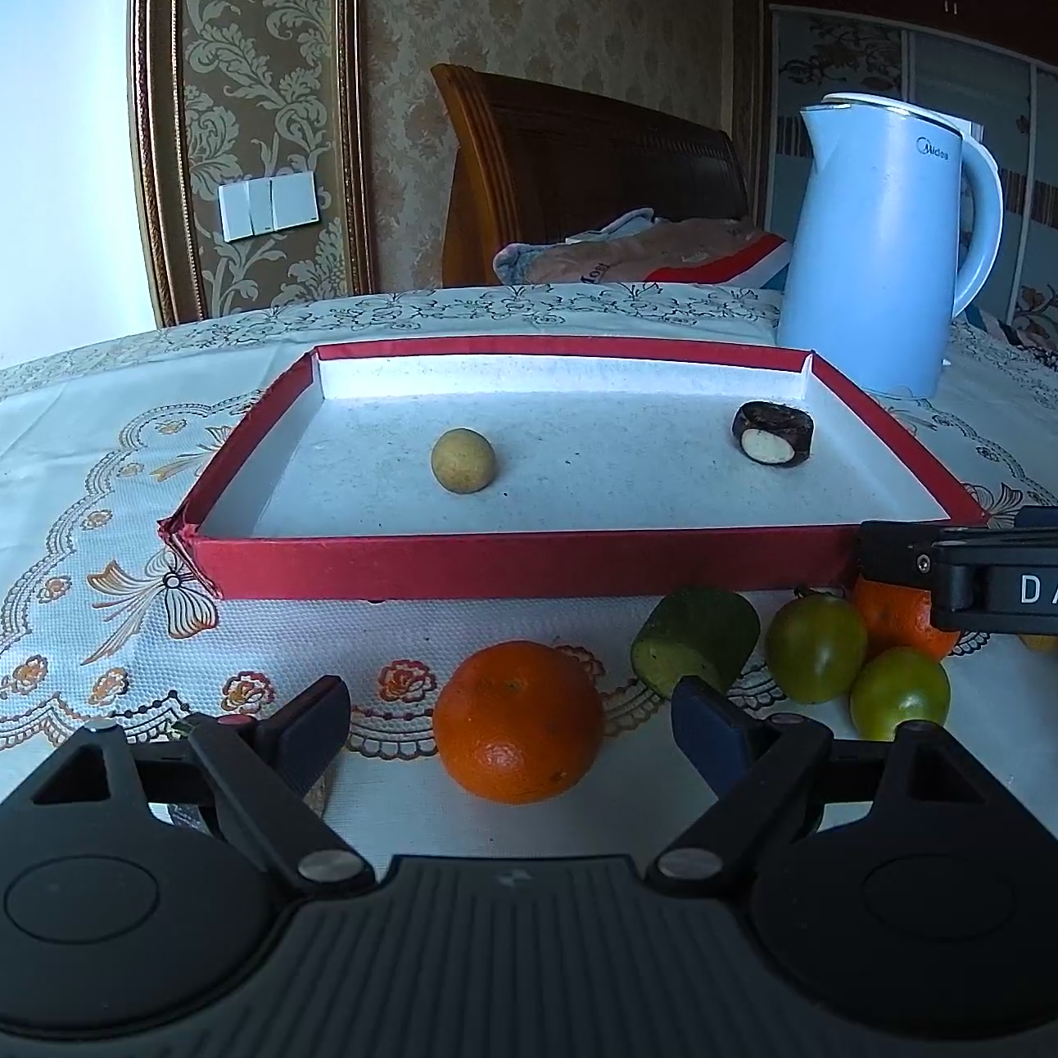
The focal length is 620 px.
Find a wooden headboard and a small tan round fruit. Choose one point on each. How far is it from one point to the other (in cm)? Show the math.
Wooden headboard: pixel (552, 161), depth ≈ 120.3 cm
Small tan round fruit: pixel (461, 453), depth ≈ 25.6 cm
Gap across the image ≈ 82.8 cm
Depth gap = 120.3 − 25.6 = 94.7 cm
Distance = √(gap across the image² + depth gap²) = √(82.8² + 94.7²) = 125.8 cm
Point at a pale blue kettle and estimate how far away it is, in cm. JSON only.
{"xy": [875, 294], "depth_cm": 36.9}
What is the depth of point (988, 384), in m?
0.447
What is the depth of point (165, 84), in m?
0.558
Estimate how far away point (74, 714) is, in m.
0.165
